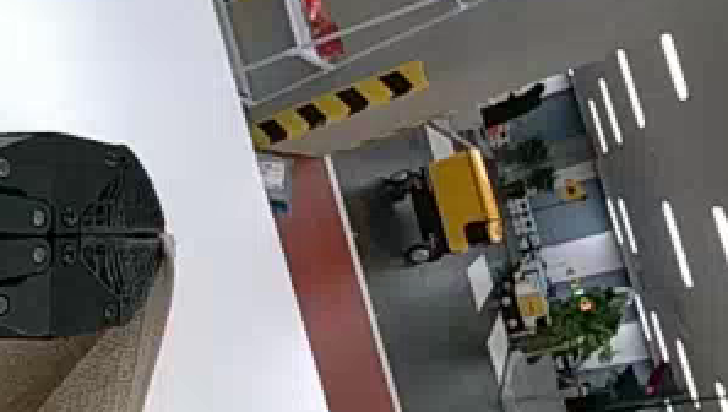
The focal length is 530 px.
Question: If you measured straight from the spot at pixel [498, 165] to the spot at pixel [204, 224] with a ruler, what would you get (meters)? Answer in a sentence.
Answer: From the spot at pixel [498, 165] to the spot at pixel [204, 224] it is 11.70 metres.

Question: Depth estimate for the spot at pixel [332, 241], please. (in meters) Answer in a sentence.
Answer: The camera sees the spot at pixel [332, 241] at a depth of 2.94 metres.

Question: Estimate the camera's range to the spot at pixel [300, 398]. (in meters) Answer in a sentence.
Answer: From the look of it, the spot at pixel [300, 398] is 0.54 metres from the camera.

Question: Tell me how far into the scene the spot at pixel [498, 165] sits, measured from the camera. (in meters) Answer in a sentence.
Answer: The camera is separated from the spot at pixel [498, 165] by 11.74 metres.

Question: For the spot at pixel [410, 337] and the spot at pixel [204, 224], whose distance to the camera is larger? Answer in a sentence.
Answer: Comparing the spot at pixel [410, 337] with the spot at pixel [204, 224], the object at greater depth is the spot at pixel [410, 337].

